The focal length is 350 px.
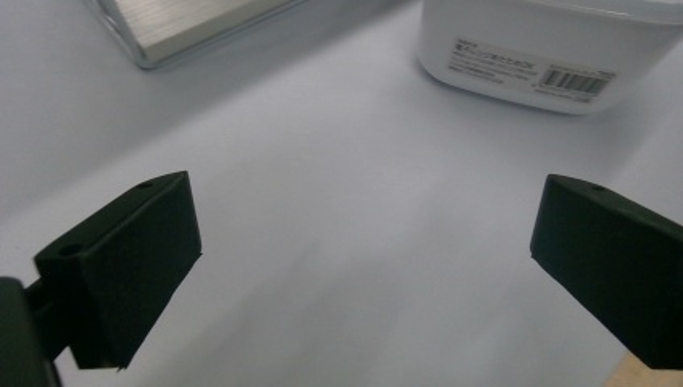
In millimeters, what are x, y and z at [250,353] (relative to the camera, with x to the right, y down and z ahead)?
(-31, 55, 120)

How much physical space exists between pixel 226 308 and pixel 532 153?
152 millimetres

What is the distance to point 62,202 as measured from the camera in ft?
0.489

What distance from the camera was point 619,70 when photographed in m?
0.136

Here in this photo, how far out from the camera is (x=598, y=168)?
6.40 inches

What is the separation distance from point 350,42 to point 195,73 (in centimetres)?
8.9

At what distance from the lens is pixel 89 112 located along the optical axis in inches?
6.90

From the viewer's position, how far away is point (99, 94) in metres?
0.181

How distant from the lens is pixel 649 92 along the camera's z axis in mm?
189

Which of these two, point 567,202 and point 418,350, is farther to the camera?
point 418,350

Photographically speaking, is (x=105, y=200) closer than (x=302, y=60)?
Yes

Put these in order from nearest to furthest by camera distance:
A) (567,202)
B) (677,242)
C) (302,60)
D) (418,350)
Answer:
(677,242) < (567,202) < (418,350) < (302,60)

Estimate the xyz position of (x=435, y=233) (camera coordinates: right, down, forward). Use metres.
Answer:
(0.039, 0.016, 0.144)

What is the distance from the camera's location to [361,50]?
201 millimetres

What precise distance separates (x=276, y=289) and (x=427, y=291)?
57 mm

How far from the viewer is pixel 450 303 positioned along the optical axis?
5.10 inches

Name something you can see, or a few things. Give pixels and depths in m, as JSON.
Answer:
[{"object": "barcode", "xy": [574, 81], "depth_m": 0.150}]

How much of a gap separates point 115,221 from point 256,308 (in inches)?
2.87
